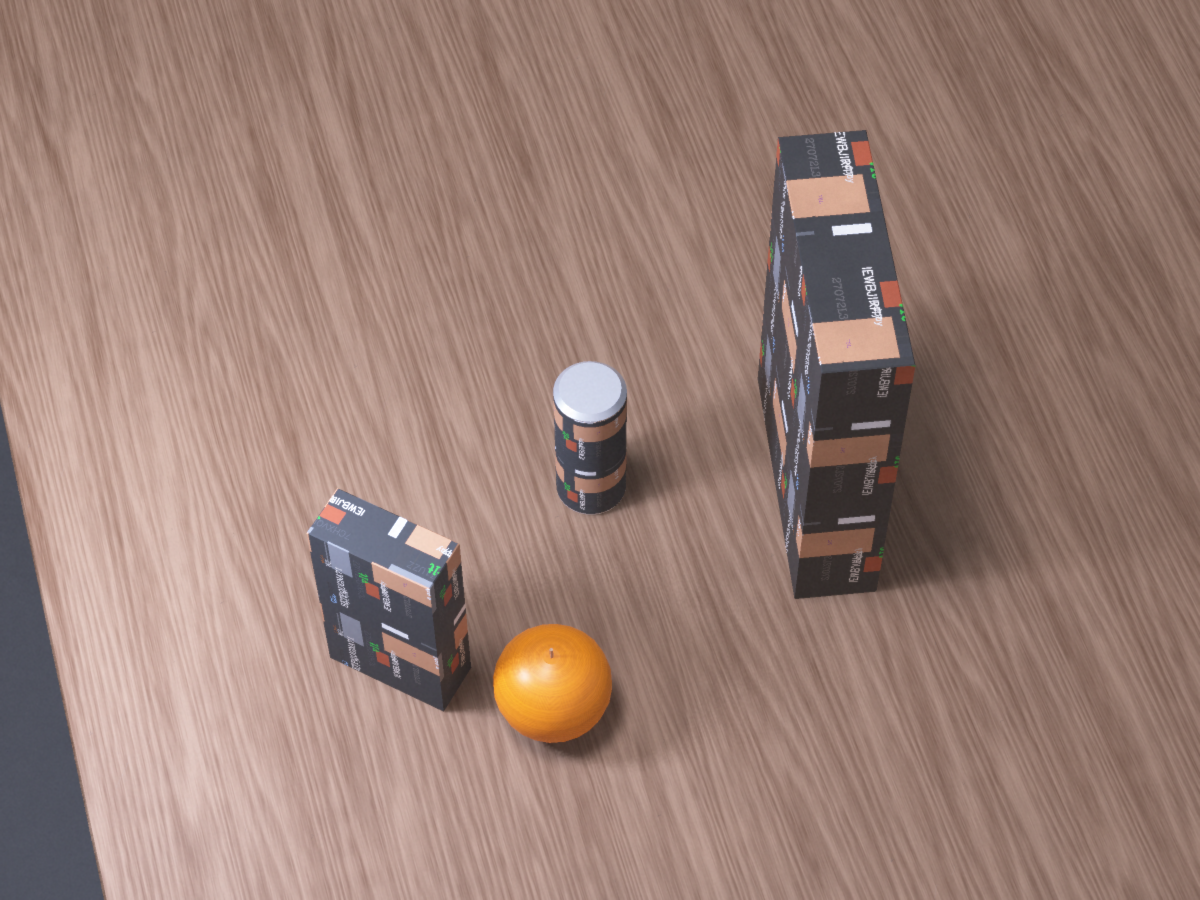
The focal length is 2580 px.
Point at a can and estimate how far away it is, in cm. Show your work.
Location: (590, 437)
Opposite edges: (555, 438), (626, 438)
Size in pixels = 626 − 555 = 71 px
Real size ≈ 5.2 cm
Depth = focal length × real size ÷ size in pixels = 2580 × 5.2 ÷ 71 = 189.0 cm
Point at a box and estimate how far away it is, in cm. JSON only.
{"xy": [832, 362], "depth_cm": 167.2}
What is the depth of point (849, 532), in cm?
184.0
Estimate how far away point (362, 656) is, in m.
1.856
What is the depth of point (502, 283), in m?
2.074
